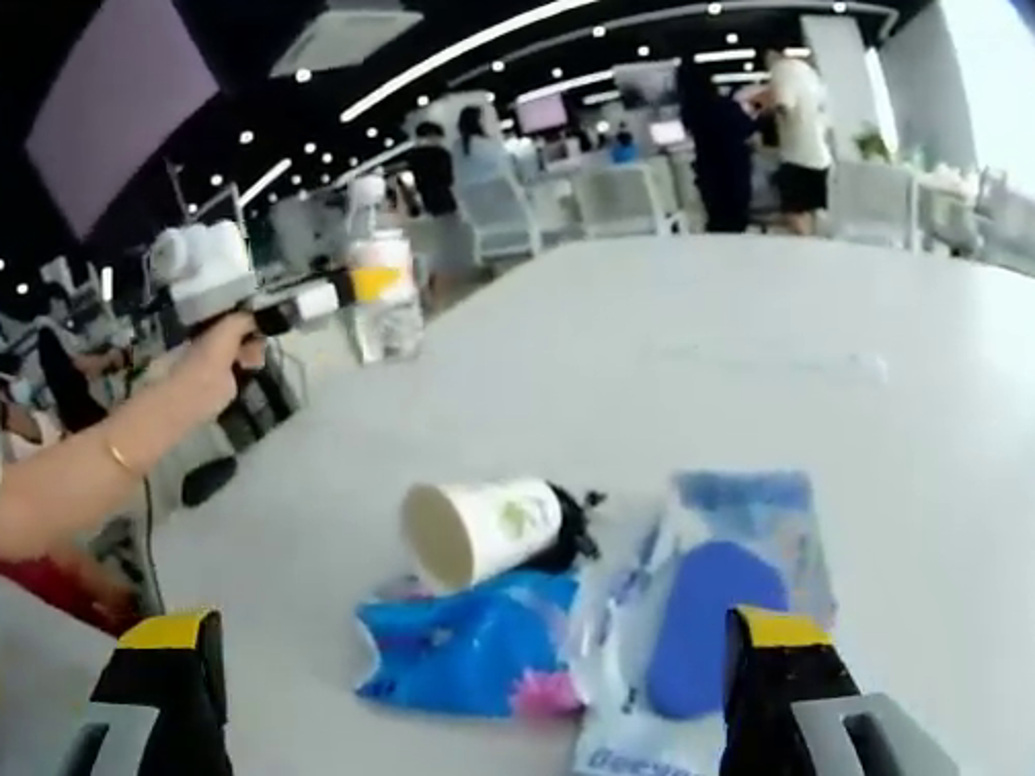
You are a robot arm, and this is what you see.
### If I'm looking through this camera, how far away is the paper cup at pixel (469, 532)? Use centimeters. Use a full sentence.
The paper cup at pixel (469, 532) has a depth from the camera of 22.4 centimeters.

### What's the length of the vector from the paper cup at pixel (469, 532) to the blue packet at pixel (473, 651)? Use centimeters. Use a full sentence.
The direct distance between the paper cup at pixel (469, 532) and the blue packet at pixel (473, 651) works out to 6.3 centimeters.

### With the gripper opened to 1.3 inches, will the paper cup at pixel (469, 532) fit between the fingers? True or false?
false

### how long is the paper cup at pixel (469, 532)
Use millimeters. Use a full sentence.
The longest visible dimension of the paper cup at pixel (469, 532) is 93 millimeters.

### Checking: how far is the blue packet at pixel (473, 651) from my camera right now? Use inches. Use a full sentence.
In camera coordinates, the blue packet at pixel (473, 651) has a depth of 7.9 inches.

